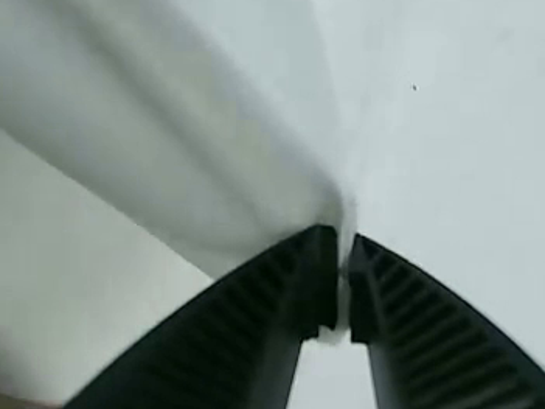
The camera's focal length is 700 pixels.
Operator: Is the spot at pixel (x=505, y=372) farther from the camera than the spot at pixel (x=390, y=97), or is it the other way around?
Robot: The spot at pixel (x=390, y=97).
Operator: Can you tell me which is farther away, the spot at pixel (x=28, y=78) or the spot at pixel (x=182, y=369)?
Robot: The spot at pixel (x=28, y=78).
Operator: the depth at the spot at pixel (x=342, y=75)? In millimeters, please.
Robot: Approx. 185 mm.
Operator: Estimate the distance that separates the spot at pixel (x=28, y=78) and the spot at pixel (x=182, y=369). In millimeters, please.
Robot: Approx. 86 mm.
